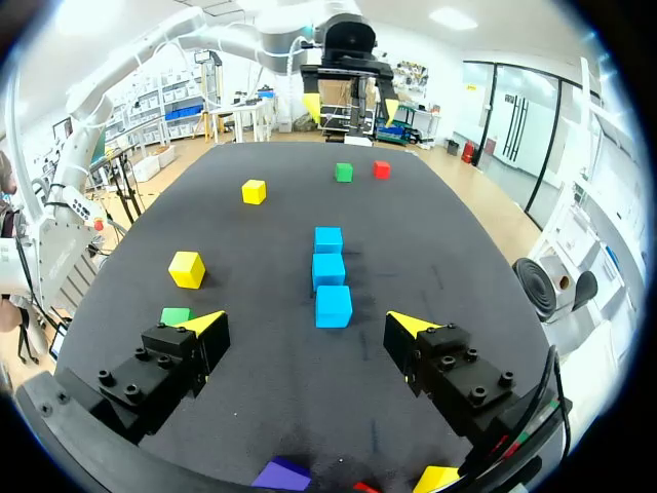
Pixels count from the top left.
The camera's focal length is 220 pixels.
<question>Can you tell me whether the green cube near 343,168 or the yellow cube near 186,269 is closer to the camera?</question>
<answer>The yellow cube is nearer the lens.</answer>
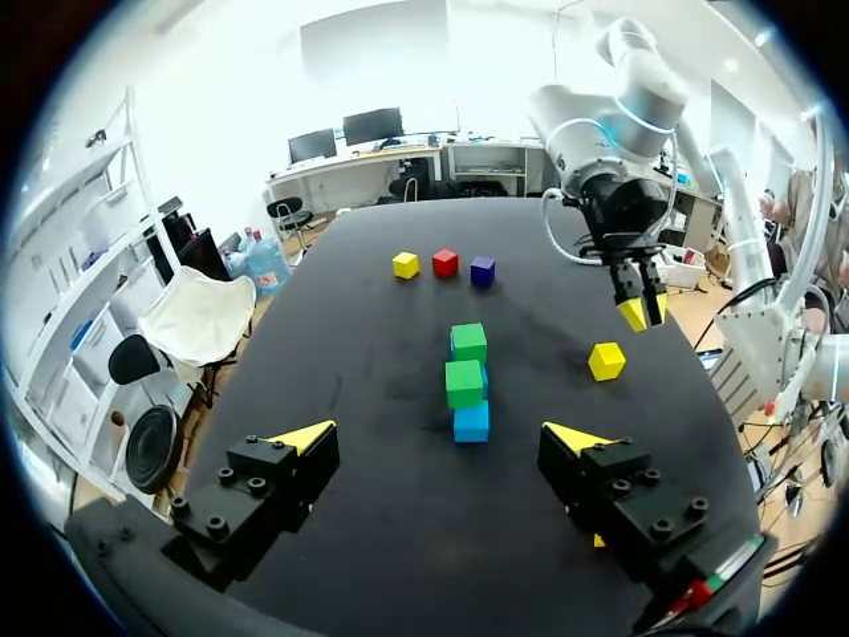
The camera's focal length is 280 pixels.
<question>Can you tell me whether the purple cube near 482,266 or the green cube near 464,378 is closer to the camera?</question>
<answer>The green cube is nearer the lens.</answer>
